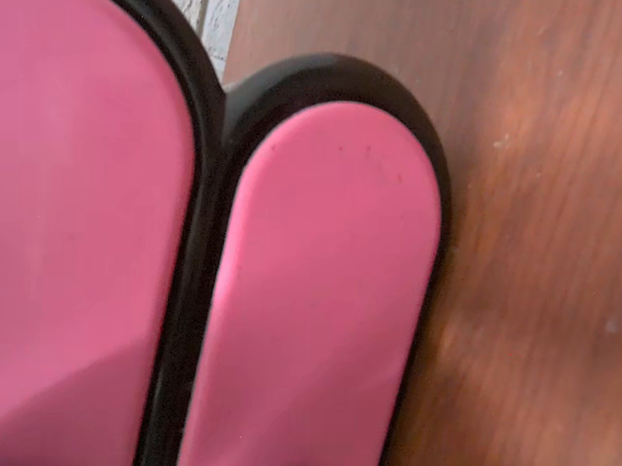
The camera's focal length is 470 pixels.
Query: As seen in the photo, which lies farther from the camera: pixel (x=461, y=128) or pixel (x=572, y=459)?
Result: Pixel (x=461, y=128)
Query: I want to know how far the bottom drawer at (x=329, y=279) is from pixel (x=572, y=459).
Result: 5.4 centimeters
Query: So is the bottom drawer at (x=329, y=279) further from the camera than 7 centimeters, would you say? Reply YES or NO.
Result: YES
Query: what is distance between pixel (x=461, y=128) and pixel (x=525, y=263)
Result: 4.2 centimeters
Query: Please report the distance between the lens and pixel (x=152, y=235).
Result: 8.3 centimeters
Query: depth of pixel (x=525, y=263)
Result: 9.7 centimeters
